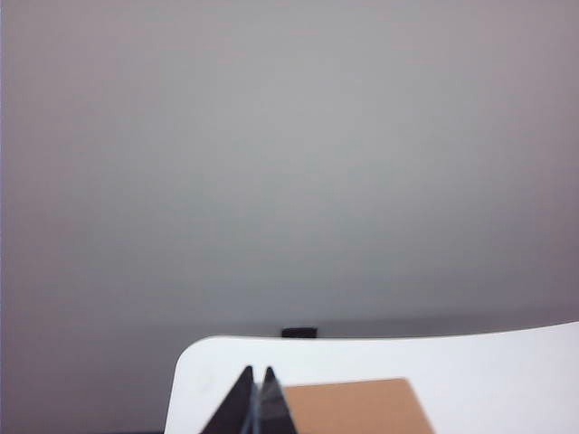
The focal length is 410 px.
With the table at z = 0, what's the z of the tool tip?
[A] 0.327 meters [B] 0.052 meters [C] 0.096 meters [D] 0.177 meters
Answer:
[A]
